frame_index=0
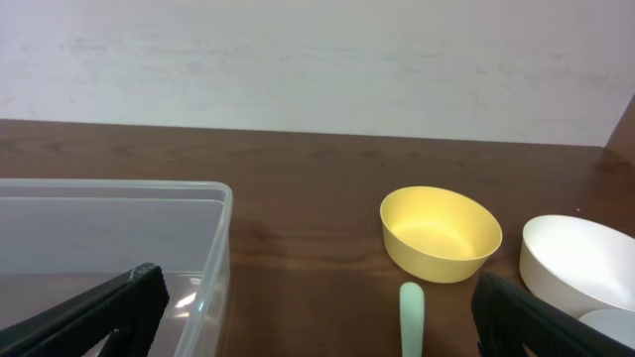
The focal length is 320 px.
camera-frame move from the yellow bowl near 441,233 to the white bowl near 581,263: 12.9 centimetres to the right, 2.3 centimetres down and 4.8 centimetres back
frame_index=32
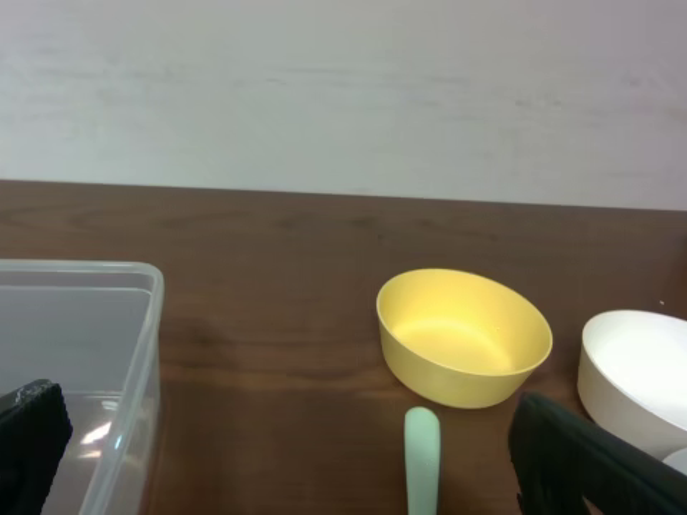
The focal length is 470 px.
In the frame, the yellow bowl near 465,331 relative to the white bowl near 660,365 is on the left.
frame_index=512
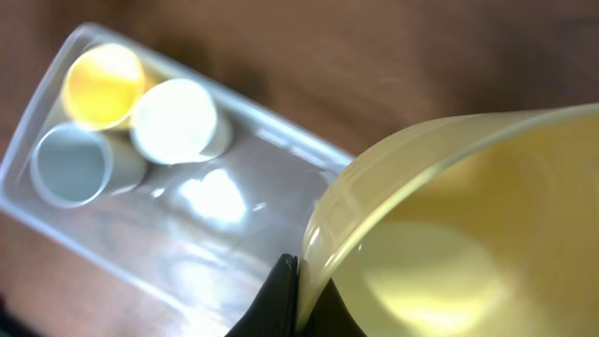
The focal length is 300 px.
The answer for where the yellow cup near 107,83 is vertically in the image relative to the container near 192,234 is up.
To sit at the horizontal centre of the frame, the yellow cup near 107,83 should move right.
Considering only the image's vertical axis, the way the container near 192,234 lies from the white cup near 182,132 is down.
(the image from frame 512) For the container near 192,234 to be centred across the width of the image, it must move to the right.
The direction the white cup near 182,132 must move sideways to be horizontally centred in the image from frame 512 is right.
